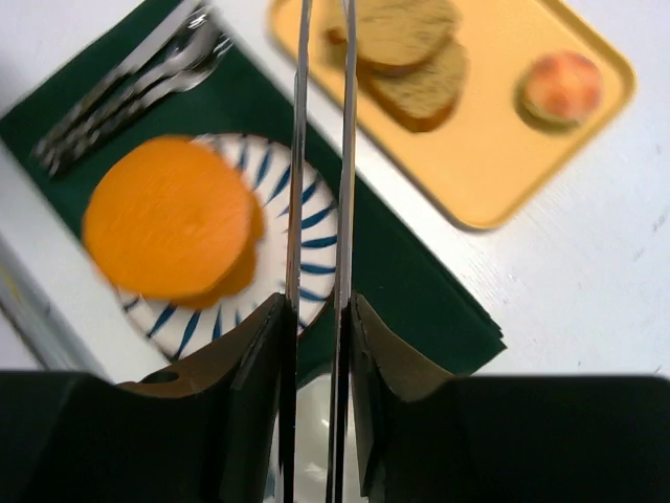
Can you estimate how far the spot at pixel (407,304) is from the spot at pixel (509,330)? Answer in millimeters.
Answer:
98 millimeters
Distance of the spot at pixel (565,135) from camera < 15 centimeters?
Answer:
no
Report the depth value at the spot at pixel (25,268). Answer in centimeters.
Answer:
38.2 centimeters
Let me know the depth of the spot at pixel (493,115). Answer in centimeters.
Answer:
38.2 centimeters
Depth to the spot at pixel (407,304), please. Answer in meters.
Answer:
0.344 meters
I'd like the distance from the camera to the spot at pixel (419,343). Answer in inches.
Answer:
13.4 inches
